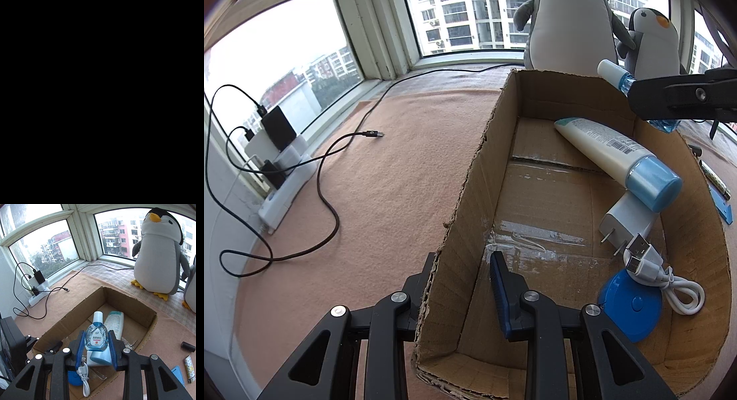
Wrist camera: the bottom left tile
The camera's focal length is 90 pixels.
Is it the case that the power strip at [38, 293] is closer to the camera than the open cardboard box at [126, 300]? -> No
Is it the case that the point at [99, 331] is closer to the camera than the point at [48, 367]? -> No
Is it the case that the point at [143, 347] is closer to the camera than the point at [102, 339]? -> No
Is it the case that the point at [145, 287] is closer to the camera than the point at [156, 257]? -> No
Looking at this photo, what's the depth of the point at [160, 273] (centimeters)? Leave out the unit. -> 22.4
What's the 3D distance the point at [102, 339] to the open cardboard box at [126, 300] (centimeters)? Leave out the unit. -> 14.2
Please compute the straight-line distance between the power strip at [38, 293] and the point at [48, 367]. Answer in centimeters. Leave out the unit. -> 42.1
